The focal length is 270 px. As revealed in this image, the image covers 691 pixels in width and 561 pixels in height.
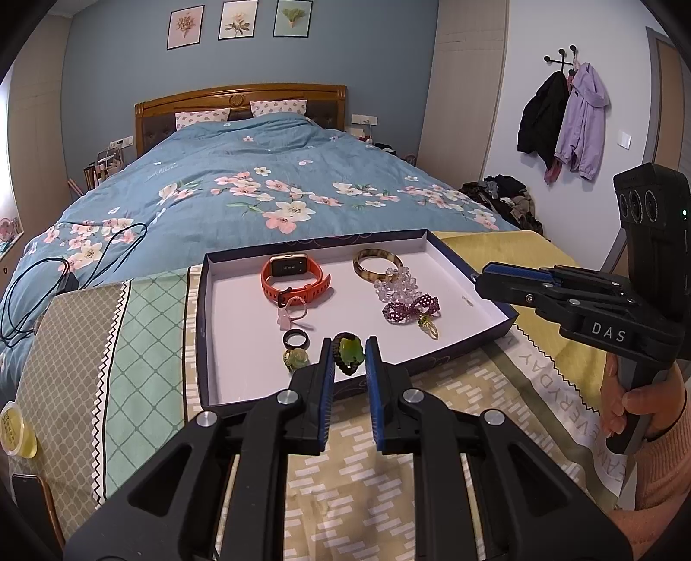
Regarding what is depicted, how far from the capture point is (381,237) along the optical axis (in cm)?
34.8

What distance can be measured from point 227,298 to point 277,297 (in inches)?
2.28

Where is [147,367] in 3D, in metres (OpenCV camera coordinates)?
(-0.178, 0.079, 0.175)

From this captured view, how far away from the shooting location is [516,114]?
132.4cm

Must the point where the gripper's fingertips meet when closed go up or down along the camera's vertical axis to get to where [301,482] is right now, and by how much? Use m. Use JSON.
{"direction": "down", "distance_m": 0.097}

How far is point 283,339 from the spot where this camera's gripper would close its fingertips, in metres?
0.110

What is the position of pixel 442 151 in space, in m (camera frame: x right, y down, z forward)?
(0.875, -1.170, 2.155)

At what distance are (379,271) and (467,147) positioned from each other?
2114 millimetres

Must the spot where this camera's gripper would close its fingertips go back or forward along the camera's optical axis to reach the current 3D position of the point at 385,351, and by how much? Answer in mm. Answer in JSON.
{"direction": "forward", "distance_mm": 98}

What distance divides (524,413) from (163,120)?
2.449m

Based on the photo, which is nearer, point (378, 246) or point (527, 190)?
point (378, 246)

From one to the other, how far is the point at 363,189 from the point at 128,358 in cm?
83.7

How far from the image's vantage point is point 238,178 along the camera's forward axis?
710mm

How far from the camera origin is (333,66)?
1.727m

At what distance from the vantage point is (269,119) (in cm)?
158.2

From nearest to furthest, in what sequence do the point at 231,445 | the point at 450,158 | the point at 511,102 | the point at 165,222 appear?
the point at 231,445
the point at 165,222
the point at 511,102
the point at 450,158

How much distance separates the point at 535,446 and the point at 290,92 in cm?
231.8

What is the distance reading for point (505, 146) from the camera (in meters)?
1.521

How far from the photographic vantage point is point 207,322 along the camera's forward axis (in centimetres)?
21.8

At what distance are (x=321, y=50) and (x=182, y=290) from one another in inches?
91.98

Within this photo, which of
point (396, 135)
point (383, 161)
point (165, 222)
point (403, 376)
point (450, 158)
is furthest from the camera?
point (396, 135)

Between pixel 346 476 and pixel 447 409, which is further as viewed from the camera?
pixel 346 476

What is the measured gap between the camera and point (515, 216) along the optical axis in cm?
136.2

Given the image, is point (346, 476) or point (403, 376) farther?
point (346, 476)

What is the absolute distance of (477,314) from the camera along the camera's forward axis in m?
0.279

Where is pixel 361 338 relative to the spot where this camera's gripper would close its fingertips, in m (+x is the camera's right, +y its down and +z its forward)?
(0.012, 0.020, 0.108)

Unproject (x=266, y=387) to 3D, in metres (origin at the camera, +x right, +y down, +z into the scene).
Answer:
(-0.064, 0.085, 0.187)
